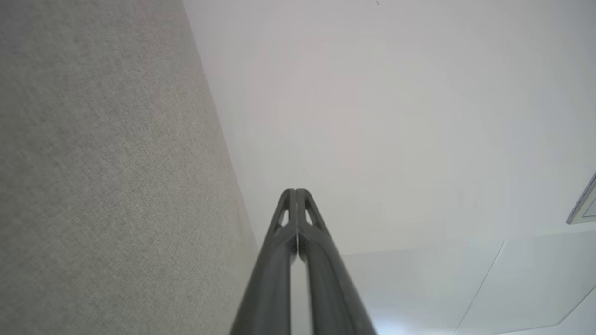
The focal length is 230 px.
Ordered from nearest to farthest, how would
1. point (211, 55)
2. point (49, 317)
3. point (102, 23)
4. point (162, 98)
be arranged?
point (49, 317) → point (102, 23) → point (162, 98) → point (211, 55)

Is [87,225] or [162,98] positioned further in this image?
[162,98]

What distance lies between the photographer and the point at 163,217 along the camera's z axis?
0.724 feet

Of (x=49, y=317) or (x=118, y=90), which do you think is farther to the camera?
(x=118, y=90)

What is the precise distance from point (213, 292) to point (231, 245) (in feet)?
0.269

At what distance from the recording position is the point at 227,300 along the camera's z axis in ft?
1.101

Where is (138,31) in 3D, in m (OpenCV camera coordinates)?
(-0.154, -0.125, 0.220)

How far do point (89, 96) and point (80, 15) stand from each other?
0.060 meters

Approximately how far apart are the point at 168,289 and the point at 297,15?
52.3cm

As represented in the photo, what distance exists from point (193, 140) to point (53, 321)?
0.209m

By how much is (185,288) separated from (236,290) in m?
0.151

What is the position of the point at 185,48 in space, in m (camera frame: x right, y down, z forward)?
(-0.152, -0.151, 0.312)

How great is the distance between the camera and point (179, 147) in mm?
263

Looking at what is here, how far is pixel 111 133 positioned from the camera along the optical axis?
0.575ft

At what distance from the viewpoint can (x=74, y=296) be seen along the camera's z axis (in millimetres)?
138

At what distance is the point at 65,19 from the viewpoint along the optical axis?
0.148 meters

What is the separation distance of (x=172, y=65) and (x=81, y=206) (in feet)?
0.619

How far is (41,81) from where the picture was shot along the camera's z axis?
5.14 inches

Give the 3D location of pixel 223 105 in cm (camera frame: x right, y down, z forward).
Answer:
(-18.8, -13.9, 59.4)

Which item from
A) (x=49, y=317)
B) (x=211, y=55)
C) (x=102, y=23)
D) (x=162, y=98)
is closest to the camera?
(x=49, y=317)

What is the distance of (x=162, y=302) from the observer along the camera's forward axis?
209 millimetres

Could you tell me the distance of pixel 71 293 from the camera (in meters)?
0.136
